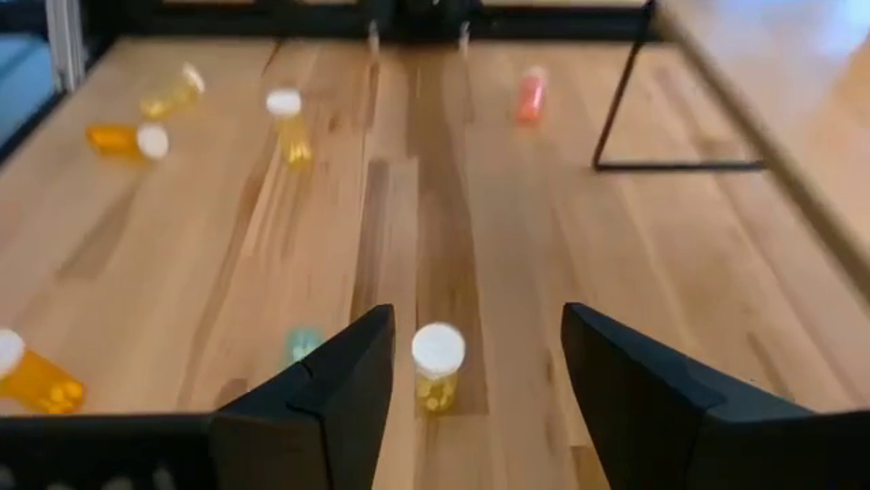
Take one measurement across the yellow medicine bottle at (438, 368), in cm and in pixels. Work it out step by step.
True size ≈ 2.0 cm
Endpoints: (416, 368), (458, 368)
Size in pixels = 458 - 416 = 42 px
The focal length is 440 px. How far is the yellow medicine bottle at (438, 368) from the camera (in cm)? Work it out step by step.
Distance from the camera = focal length * true size / size in pixels = 440 * 2.0 / 42 = 21.0 cm
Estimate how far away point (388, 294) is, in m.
0.31
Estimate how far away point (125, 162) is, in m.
0.39
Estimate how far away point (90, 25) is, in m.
0.51
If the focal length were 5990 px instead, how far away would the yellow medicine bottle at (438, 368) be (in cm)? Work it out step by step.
Distance from the camera = focal length * true size / size in pixels = 5990 * 2.0 / 42 = 285.2 cm
